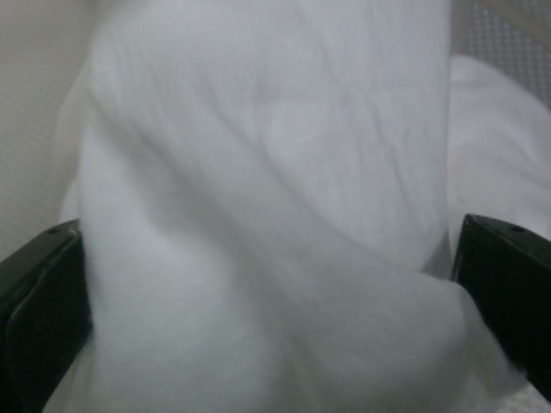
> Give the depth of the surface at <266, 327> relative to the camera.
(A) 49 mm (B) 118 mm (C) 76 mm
C
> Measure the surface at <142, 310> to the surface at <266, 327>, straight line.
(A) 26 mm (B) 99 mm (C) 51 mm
A
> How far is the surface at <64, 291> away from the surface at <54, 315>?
5 mm.
